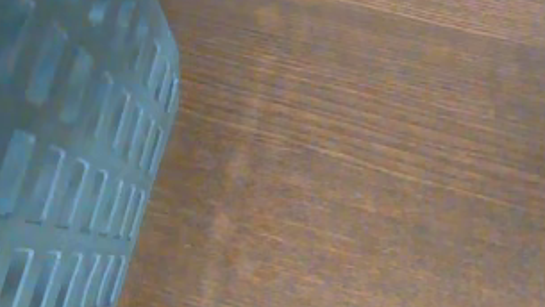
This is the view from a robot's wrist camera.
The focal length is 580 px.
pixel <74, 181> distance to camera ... 23.6 cm
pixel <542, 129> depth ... 34.9 cm
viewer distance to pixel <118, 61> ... 26.0 cm
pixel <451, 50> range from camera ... 36.9 cm
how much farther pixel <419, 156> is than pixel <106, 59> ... 11.1 cm
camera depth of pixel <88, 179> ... 24.9 cm
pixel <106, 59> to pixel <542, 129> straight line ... 25.8 cm
